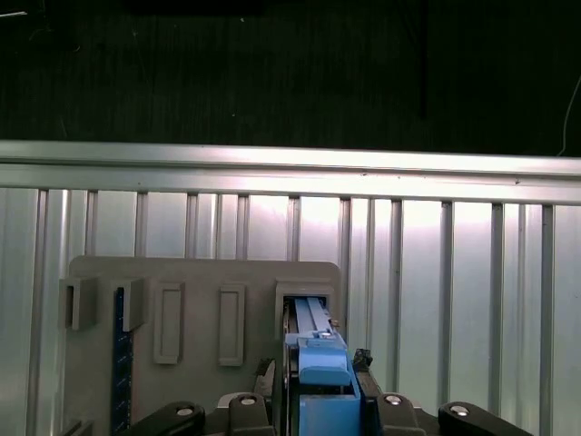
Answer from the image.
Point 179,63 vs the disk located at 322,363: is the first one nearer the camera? No.
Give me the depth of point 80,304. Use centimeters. Roughly 24.9 centimeters.
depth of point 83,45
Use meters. Roughly 1.105 meters.
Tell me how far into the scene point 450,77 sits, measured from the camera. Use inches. Roughly 43.1 inches.
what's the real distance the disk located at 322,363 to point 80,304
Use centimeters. Roughly 20.3 centimeters.
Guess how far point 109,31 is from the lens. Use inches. Roughly 43.5 inches.
